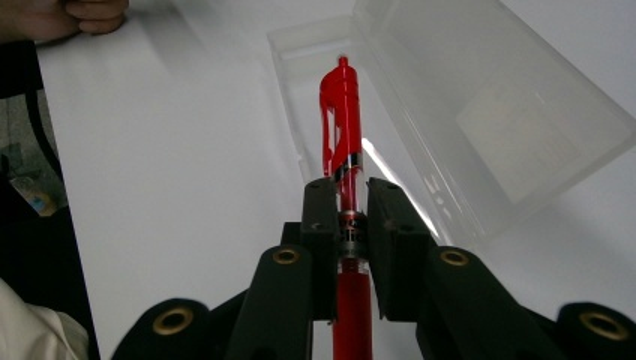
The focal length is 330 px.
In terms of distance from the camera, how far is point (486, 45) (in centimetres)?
15.3

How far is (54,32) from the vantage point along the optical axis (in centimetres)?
31.0

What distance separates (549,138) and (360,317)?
0.103 m

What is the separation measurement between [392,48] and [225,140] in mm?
138

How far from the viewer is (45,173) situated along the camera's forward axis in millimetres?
1138

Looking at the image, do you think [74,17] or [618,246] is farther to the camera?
[74,17]

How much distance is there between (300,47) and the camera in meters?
0.281

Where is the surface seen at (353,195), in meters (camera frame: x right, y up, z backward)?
(0.010, -0.005, -0.093)

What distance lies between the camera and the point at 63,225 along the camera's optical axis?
12.18 inches

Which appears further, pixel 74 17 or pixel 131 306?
pixel 74 17

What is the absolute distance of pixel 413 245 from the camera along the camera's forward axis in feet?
0.218

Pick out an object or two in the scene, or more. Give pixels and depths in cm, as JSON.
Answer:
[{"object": "tray", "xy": [389, 141], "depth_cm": 21.3}, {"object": "red pen", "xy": [341, 141], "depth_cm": 10.1}]

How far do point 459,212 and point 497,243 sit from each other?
0.024m

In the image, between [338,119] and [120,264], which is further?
[120,264]

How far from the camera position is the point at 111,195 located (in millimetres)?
209

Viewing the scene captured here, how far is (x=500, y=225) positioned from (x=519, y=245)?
3.3cm

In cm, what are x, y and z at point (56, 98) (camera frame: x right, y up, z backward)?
(-22.0, 6.9, -27.3)

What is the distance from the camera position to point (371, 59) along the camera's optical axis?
0.262 meters
